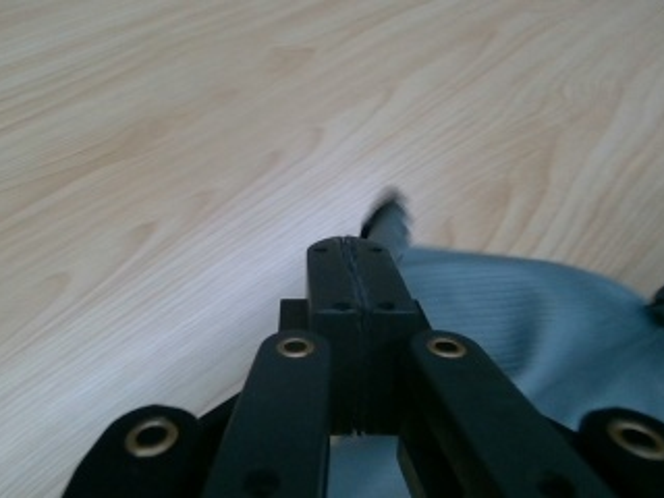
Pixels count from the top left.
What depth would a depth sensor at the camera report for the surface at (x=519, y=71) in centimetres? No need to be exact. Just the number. 33
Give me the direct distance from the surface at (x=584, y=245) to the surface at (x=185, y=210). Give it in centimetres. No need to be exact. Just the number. 22
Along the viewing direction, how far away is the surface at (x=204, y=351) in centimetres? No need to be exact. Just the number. 21
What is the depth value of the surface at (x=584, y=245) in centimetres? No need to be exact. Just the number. 26
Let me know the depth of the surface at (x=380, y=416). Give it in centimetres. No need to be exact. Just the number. 8
